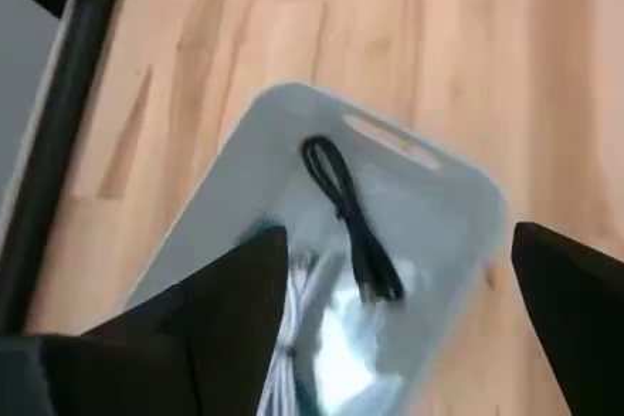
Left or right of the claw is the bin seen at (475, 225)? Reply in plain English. The bin seen at (475, 225) is positioned to the gripper's right.
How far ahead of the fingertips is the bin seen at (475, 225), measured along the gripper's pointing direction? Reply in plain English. Projected onto the approach axis, the distance from the fingertips to the bin seen at (475, 225) comes to 0.150 m.
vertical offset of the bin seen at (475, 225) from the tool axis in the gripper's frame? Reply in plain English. The gripper's vertical error to the bin seen at (475, 225), expressed in its own frame, is 0.072 m down.
